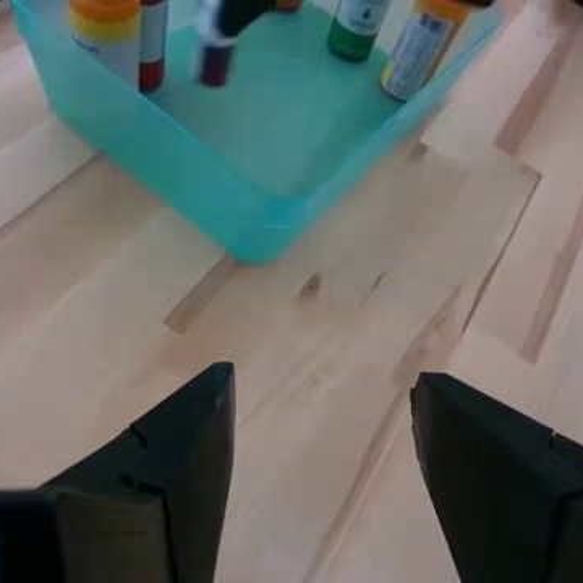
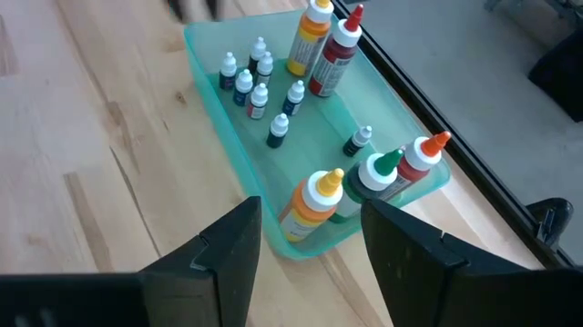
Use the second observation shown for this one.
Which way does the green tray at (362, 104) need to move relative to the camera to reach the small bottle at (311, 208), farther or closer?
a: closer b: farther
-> a: closer
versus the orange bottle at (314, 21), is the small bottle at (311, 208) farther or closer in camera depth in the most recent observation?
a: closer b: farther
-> a: closer
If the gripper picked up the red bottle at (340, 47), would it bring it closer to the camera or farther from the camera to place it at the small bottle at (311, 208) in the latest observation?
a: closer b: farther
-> a: closer
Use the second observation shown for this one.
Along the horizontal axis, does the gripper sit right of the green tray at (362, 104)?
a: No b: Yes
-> a: No
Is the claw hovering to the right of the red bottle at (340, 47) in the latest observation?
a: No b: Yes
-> a: No
